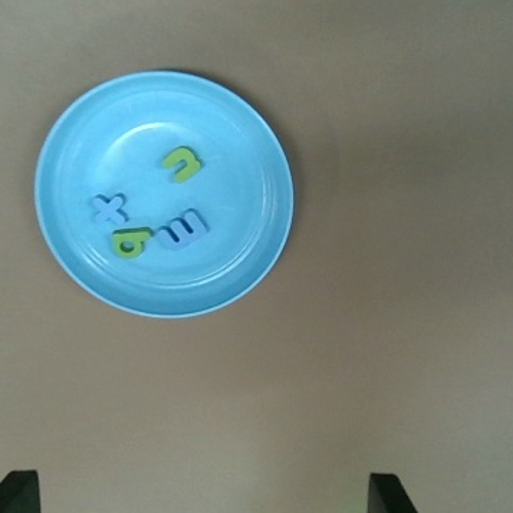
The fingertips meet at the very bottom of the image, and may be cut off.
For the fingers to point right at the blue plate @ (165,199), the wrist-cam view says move up.
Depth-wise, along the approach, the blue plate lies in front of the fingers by 0.300 m.
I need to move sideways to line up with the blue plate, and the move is 0.049 m to the left.
